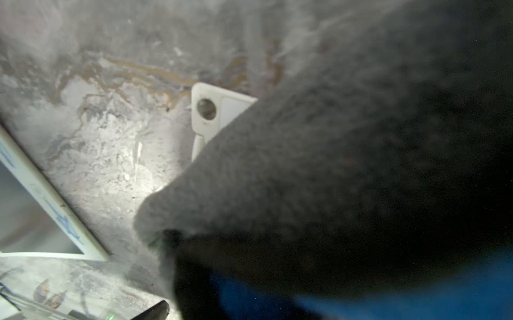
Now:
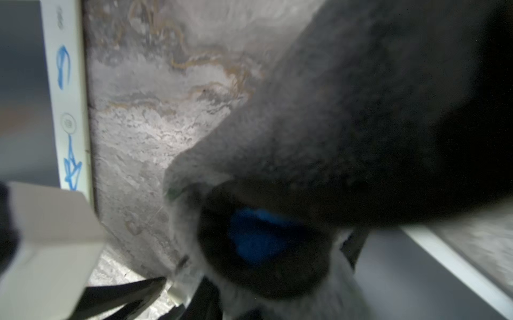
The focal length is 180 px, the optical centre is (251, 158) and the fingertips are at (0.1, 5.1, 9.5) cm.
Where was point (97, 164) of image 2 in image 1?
[78, 212]
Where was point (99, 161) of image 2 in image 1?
[77, 208]
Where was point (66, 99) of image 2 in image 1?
[22, 173]
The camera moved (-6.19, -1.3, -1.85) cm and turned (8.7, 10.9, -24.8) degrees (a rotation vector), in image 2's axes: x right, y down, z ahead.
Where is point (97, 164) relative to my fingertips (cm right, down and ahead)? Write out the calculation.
Match in image 1: (78, 212)
Lens distortion: small
Corrected for the turn = (78, 212) rotated by (-8.7, -10.9, 24.8) degrees = (-27, 149)
Shift in x = -27 − 97 = -124 px
Pixels from centre = -27 − 251 = -278 px
Depth = (focal length × move right − pixels from centre × move ahead) ÷ shift = (180 × (-6.19) − (-278) × (-1.85)) ÷ (-124) = (-1114.2 − 514.3) ÷ (-124) = -1628.5 ÷ (-124) = 13.1 cm
Right of the camera = (x − centre x) × depth ÷ focal length = (97 − 251) × 13.1 ÷ 180 = -11.2 cm
Down from the camera = (y − centre y) × depth ÷ focal length = (164 − 158) × 13.1 ÷ 180 = 0.4 cm
Offset = (right, down, depth) − fingertips = (-11.2, 0.4, 13.1) − (0.1, 5.1, 9.5) = (-11.3, -4.7, 3.6) cm
Between the fingers? no
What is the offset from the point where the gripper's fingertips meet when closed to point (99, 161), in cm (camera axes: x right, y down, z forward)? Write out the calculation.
Match in image 1: (77, 208)
Lens distortion: small
Corrected for the turn = (77, 208) rotated by (-8.7, -10.9, 24.8) degrees = (-25, 144)
Shift in x = -25 − 99 = -124 px
Pixels from centre = -25 − 251 = -276 px
Depth = (focal length × move right − pixels from centre × move ahead) ÷ shift = (180 × (-6.19) − (-276) × (-1.85)) ÷ (-124) = (-1114.2 − 510.6) ÷ (-124) = -1624.8 ÷ (-124) = 13.1 cm
Right of the camera = (x − centre x) × depth ÷ focal length = (99 − 251) × 13.1 ÷ 180 = -11.1 cm
Down from the camera = (y − centre y) × depth ÷ focal length = (161 − 158) × 13.1 ÷ 180 = 0.2 cm
Offset = (right, down, depth) − fingertips = (-11.1, 0.2, 13.1) − (0.1, 5.1, 9.5) = (-11.2, -4.9, 3.6) cm
Between the fingers? no
